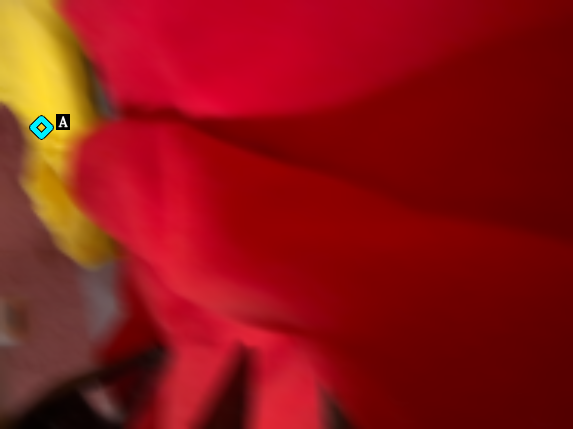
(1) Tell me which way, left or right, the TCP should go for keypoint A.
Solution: Left.
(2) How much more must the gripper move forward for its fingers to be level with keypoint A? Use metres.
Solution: Approximately 0.270 m.
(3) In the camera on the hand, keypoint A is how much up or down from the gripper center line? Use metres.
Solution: Up: 0.032 m.
